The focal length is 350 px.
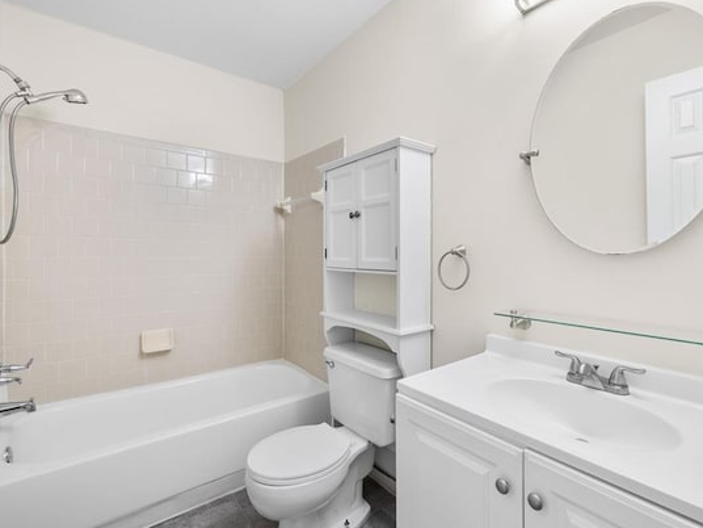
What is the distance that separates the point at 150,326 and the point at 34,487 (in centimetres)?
107

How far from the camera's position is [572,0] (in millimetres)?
1132

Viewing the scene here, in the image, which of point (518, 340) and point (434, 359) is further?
point (434, 359)

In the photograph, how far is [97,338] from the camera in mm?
2301

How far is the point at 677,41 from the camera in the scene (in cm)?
91

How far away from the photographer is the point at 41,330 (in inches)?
84.7

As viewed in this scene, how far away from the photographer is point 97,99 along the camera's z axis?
2.26 m

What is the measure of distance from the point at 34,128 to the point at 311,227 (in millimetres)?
1621

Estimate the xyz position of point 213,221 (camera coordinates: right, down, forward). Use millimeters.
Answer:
(-988, -311, 2649)

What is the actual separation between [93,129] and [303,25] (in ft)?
4.61

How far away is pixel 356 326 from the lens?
177cm

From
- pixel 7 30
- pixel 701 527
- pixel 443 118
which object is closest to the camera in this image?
pixel 701 527

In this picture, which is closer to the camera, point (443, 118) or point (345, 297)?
point (443, 118)

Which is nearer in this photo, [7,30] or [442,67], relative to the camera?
[442,67]

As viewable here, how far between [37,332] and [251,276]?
4.04 ft

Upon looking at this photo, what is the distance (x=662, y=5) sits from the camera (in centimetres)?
92

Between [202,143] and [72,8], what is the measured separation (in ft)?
2.94

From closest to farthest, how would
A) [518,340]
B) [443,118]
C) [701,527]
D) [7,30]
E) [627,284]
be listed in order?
[701,527]
[627,284]
[518,340]
[443,118]
[7,30]

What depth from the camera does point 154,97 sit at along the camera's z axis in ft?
7.97

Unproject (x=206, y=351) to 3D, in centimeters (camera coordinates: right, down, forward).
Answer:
(-102, 62, 263)

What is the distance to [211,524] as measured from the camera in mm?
1768

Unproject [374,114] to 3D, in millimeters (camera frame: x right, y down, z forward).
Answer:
(139, -846, 1992)

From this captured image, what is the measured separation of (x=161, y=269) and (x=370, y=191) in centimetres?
163
